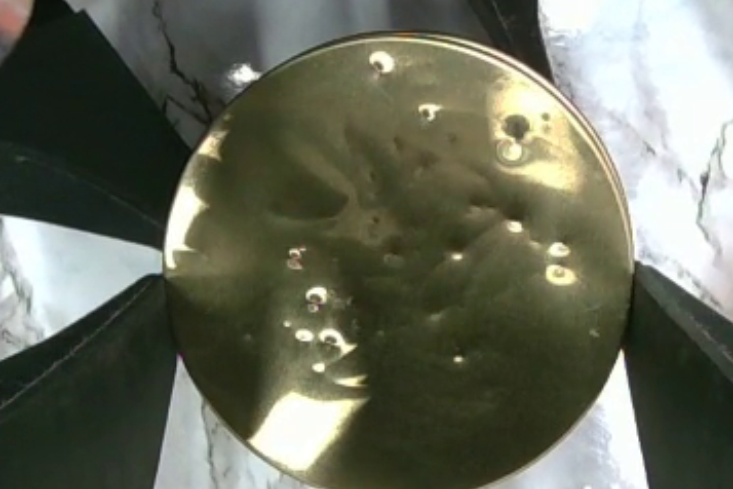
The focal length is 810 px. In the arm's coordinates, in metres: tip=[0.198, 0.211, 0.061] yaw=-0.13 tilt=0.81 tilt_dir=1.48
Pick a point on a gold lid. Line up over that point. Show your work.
Gold lid: pixel (397, 259)
Going straight down, the gripper lands at: (403, 289)
Offset right in the picture ≈ 0.000 m
Offset up in the picture ≈ 0.008 m
Picture right, in the arm's axes = (cos(yaw), sin(yaw)) = (cos(-0.13), sin(-0.13)) = (0.992, -0.130)
Picture up, in the arm's axes = (-sin(yaw), cos(yaw)) = (0.130, 0.992)
Move = offset right · picture right + offset up · picture up = 0.000 · (0.992, -0.130) + 0.008 · (0.130, 0.992) = (0.001, 0.008) m
Target = tip + move = (0.198, 0.211) + (0.001, 0.008) = (0.199, 0.219) m
Distance to move = √(0.001² + 0.008²) = 0.008 m
Already lined up (within 0.02 m)? 0.008 < 0.02, so yes
